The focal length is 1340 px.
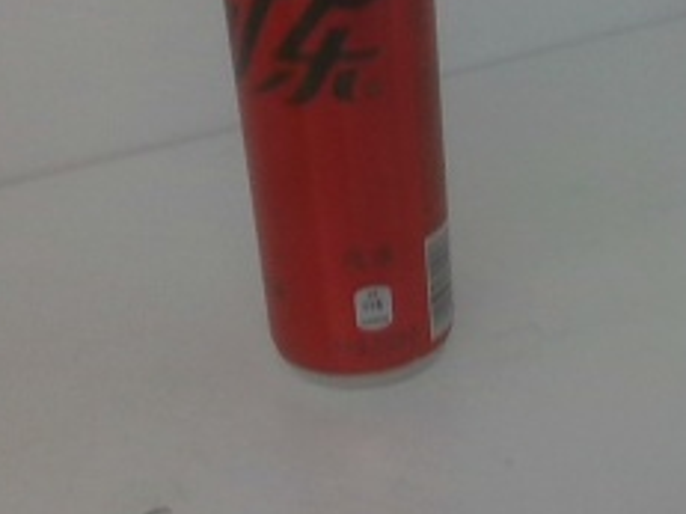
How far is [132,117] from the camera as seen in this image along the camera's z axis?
57.3 centimetres

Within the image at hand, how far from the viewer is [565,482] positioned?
360 millimetres

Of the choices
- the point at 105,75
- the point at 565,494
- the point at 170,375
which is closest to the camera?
the point at 565,494

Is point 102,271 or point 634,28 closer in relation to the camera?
point 102,271

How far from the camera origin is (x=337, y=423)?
396 mm

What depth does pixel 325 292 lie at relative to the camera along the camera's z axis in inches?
15.27

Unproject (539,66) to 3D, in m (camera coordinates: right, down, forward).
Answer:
(0.093, -0.091, 0.636)

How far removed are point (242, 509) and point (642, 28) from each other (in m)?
0.40

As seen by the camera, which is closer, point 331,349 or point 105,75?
point 331,349

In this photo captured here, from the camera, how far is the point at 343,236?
1.238ft

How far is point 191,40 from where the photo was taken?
56.8 cm

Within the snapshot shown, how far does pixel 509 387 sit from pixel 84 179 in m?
0.23

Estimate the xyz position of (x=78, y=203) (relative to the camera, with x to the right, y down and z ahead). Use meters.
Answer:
(-0.101, -0.021, 0.542)

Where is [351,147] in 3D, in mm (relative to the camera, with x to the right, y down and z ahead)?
(2, -29, 364)

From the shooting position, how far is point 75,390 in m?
0.43

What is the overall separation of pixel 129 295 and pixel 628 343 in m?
0.17

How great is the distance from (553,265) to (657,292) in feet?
0.13

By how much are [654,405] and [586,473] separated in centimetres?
3.7

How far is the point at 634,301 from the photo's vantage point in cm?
44.1

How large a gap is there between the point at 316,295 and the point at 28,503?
0.310 feet

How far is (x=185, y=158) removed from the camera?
0.57 m

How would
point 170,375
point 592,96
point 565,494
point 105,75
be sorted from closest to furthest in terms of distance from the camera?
point 565,494 → point 170,375 → point 105,75 → point 592,96

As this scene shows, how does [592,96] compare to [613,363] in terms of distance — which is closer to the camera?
[613,363]
